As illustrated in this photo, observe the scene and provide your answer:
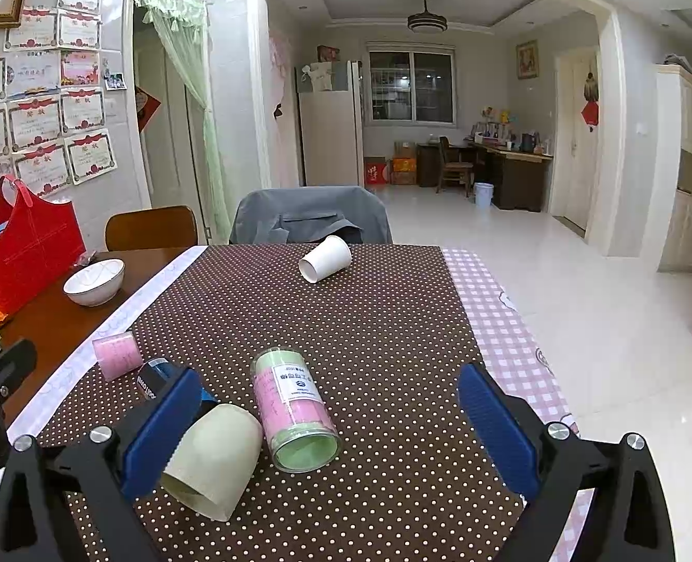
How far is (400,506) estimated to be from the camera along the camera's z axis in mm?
252

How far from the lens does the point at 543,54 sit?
2795 millimetres

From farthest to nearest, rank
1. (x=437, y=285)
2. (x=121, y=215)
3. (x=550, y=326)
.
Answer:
(x=550, y=326) > (x=121, y=215) > (x=437, y=285)

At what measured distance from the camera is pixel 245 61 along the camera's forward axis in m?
1.909

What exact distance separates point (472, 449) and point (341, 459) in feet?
0.485

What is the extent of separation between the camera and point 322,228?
1003 millimetres

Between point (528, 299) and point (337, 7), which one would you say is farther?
point (337, 7)

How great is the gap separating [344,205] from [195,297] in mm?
567

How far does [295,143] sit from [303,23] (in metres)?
2.060

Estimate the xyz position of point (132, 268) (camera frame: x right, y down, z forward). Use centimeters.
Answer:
(-61.9, -3.7, 78.0)

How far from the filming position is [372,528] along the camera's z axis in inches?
9.22

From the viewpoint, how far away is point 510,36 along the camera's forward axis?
134.07 inches

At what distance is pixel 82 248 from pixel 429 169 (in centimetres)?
443.6

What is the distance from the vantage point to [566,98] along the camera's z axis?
2.712 meters

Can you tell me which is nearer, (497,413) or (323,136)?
(497,413)

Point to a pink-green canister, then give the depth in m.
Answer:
(294,415), 0.275 m

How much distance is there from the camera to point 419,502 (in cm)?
25.4

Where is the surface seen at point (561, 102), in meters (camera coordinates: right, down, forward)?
(2.653, -2.139, 2.772)
